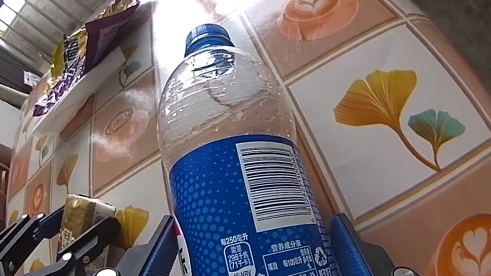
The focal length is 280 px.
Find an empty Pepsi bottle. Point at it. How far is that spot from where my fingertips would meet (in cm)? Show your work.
Where the fingertips would meet: pixel (261, 228), depth ≈ 12.9 cm
Empty Pepsi bottle: pixel (245, 198), depth ≈ 9.1 cm
Ahead = object depth − fingertip depth = 9.1 − 12.9 = -3.8 cm
Right of the fingertips ≈ -0.6 cm
Down from the fingertips ≈ -2.1 cm
Distance = √(ahead² + right² + down²) = √((-3.8)² + (-0.6)² + (-2.1)²) = 4.4 cm
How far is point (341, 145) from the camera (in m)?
0.144
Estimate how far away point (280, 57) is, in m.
0.183
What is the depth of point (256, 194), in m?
0.092
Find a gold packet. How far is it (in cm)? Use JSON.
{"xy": [82, 217], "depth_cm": 16.8}
